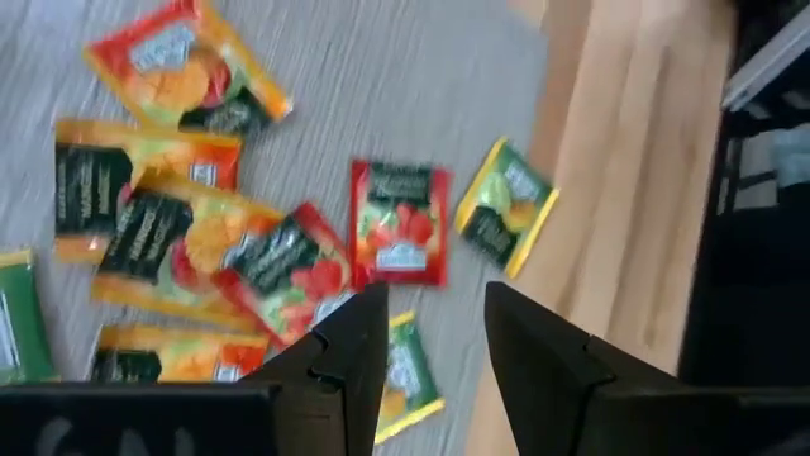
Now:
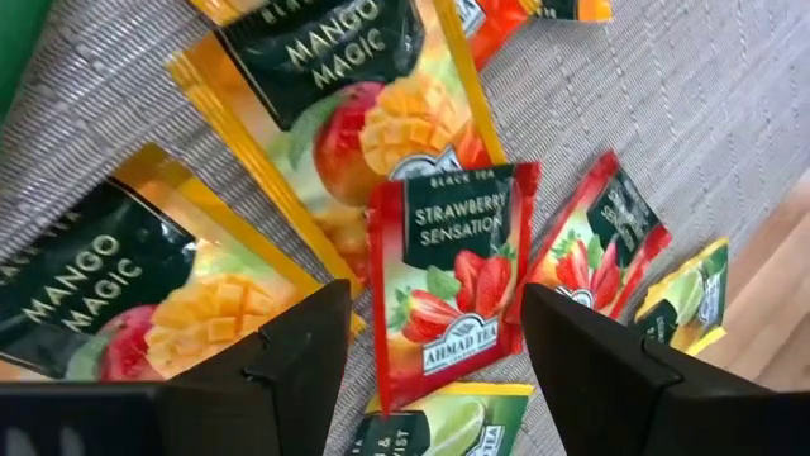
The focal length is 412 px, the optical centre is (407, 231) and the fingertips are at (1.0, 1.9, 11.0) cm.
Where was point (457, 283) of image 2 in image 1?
[301, 289]
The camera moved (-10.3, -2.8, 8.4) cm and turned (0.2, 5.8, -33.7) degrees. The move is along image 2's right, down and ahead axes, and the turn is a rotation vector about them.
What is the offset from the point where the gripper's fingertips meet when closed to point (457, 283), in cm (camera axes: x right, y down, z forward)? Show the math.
Same point in image 1: (301, 289)
Lens distortion: small
Without the rotation = (301, 289) rotated by (-0.2, -5.8, 33.7) degrees = (242, 209)
Shift in x = 242 - 457 = -215 px
Pixels from centre = 242 - 407 = -165 px
Depth = (focal length * move right - pixels from centre * move ahead) / shift = (412 * (-10.3) - (-165) * 8.4) / (-215) = (-4243.6 - (-1386)) / (-215) = -2857.6 / (-215) = 13.3 cm
Right of the camera = (x - centre x) * depth / focal length = (457 - 407) * 13.3 / 412 = 1.6 cm
Down from the camera = (y - centre y) * depth / focal length = (283 - 231) * 13.3 / 412 = 1.7 cm
Offset = (right, down, depth) - fingertips = (1.6, 1.7, 13.3) - (1.0, 1.9, 11.0) = (0.6, -0.2, 2.3) cm
If I closed now, would that point be between the fingertips? no
